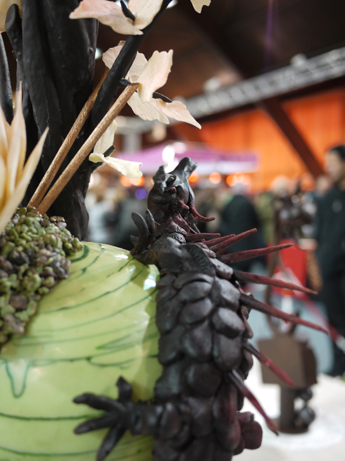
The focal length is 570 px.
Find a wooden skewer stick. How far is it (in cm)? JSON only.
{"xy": [65, 147], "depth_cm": 43.0}
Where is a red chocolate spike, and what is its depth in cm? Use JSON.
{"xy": [276, 313], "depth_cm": 37.3}
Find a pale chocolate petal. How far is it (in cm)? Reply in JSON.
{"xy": [16, 147], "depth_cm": 35.3}
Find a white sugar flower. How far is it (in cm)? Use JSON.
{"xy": [150, 85], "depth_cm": 40.6}
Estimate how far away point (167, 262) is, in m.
0.380
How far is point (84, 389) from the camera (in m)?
0.354
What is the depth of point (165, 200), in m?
0.438
